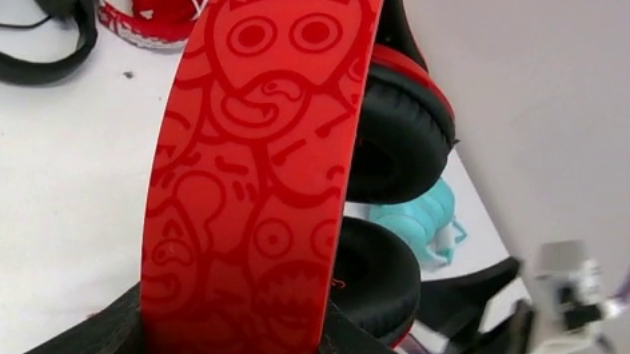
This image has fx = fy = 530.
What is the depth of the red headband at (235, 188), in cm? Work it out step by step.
Actual size ≈ 3.7 cm
Endpoints: (153, 173), (342, 208)
Apparent size = sqrt((342 - 153)^2 + (208 - 173)^2) = 192 px
Depth = focal length * actual size / apparent size = 530 * 3.7 / 192 = 10.2 cm
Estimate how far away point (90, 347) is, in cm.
8.9
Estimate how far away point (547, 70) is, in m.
0.742
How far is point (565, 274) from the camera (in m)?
0.318
